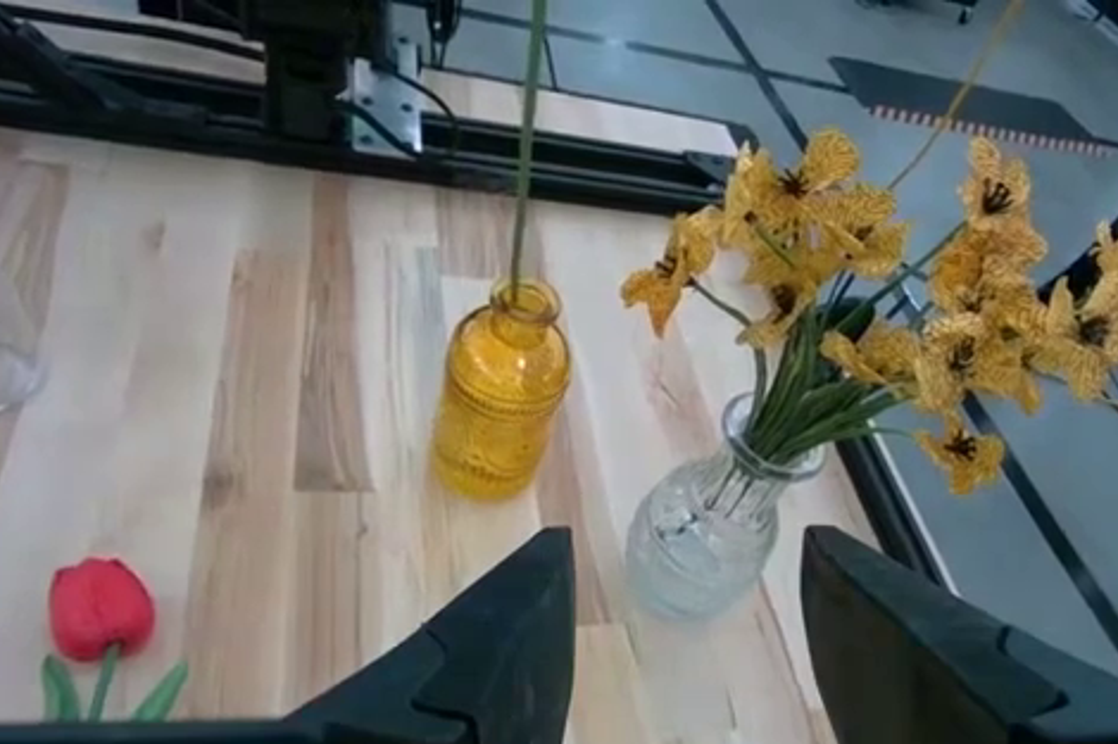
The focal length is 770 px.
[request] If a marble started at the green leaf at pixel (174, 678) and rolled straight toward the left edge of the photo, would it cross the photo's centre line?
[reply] No
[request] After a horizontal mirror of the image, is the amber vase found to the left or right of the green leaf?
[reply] Left
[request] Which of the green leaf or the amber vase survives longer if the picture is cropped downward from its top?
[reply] The green leaf
